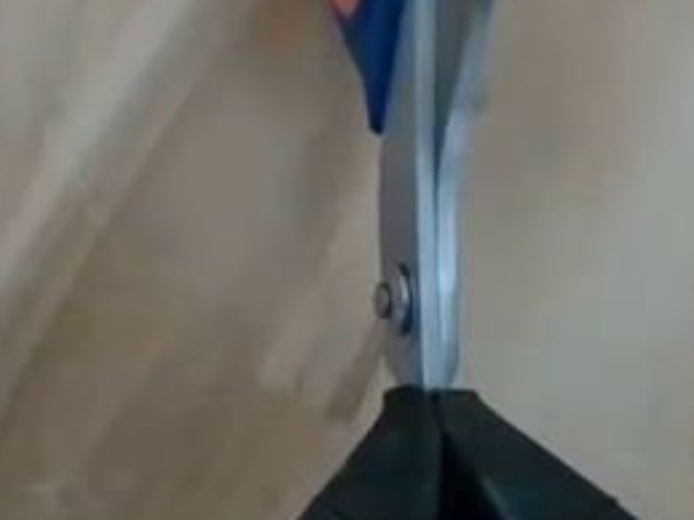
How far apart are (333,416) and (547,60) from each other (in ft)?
0.23

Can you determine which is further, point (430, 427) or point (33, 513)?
point (33, 513)

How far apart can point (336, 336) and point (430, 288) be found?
2.7 cm

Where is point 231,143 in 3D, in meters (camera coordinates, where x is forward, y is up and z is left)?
(0.134, 0.018, 0.018)

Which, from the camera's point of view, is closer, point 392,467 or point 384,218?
point 392,467

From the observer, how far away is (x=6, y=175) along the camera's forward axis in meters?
0.12

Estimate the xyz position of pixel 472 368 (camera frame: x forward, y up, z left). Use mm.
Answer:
(146, -18, -21)

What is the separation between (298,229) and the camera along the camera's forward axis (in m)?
0.14

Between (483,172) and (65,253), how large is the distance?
0.07 metres

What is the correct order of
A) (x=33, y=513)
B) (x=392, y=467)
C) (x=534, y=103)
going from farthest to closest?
(x=534, y=103)
(x=33, y=513)
(x=392, y=467)

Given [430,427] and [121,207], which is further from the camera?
[121,207]

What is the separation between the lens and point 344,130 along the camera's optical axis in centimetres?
13.9

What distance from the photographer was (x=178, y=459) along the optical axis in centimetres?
13.1

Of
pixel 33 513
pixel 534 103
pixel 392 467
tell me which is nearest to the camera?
pixel 392 467

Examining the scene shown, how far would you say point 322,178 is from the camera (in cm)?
13.8

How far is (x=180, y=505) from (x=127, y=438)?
0.01m

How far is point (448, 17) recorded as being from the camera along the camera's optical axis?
4.35 inches

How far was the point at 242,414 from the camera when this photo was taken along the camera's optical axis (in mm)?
134

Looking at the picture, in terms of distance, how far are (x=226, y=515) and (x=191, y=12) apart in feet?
0.25

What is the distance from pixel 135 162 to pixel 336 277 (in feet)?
0.12

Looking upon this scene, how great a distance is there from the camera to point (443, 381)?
0.382 ft

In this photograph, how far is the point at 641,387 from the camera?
157mm

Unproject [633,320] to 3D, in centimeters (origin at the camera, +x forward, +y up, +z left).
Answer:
(15.6, -1.1, -5.2)
